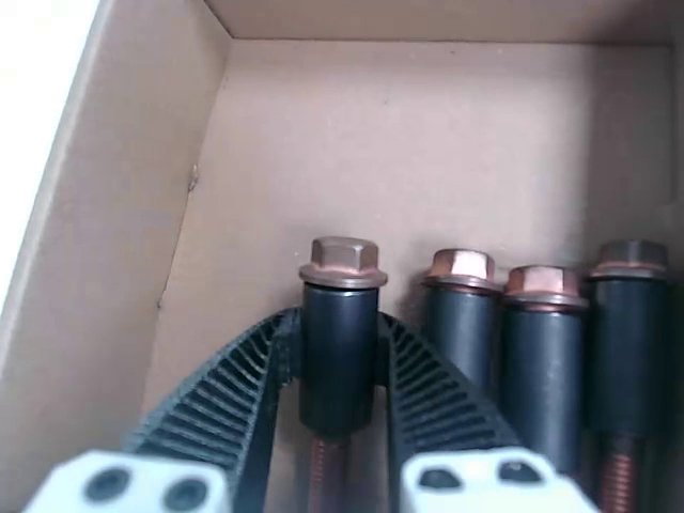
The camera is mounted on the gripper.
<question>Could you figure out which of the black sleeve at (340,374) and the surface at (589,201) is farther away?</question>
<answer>The surface at (589,201).</answer>
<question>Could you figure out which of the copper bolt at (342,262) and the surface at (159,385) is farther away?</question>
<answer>The surface at (159,385).</answer>
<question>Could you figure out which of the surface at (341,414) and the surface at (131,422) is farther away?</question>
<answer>The surface at (131,422).</answer>
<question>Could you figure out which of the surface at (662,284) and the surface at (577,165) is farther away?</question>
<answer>The surface at (577,165).</answer>
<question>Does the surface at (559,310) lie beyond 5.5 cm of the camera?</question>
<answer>Yes.</answer>
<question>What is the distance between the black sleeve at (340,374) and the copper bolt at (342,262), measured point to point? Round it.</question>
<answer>3 cm.</answer>
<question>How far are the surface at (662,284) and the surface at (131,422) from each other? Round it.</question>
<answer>18 cm.</answer>
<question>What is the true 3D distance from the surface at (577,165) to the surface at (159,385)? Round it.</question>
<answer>16 cm.</answer>
